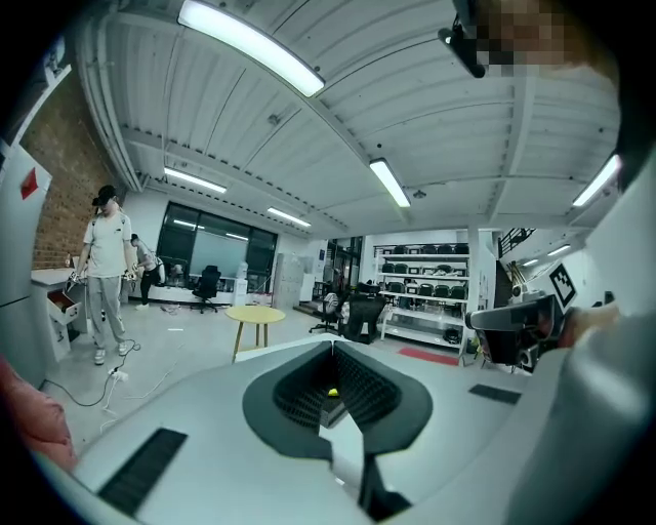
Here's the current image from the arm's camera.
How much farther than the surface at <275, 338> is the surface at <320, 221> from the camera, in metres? 1.98 m.
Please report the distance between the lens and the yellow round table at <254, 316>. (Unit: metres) 1.37 m.
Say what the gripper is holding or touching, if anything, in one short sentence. The gripper doesn't appear to be holding or touching any object.
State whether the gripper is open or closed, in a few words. Closed, or nearly closed.
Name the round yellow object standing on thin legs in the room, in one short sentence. It is a small round table.
